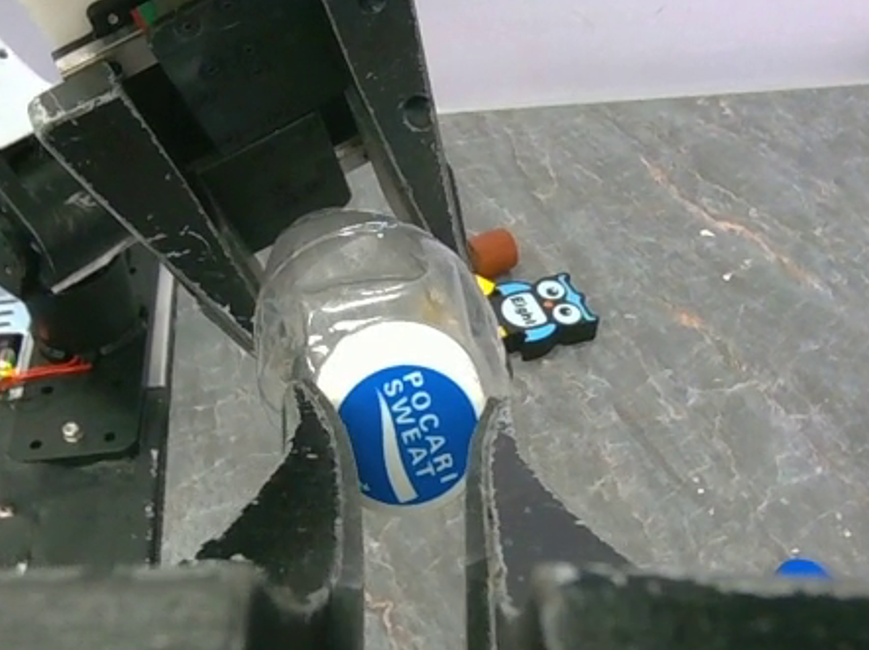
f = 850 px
* **TCP lateral offset to the owl sticker:** right 7.1 centimeters
* **fingertip distance (the small bottle located at <421, 393>):** 1.7 centimeters
* **gripper advance to level with the owl sticker:** 25.6 centimeters
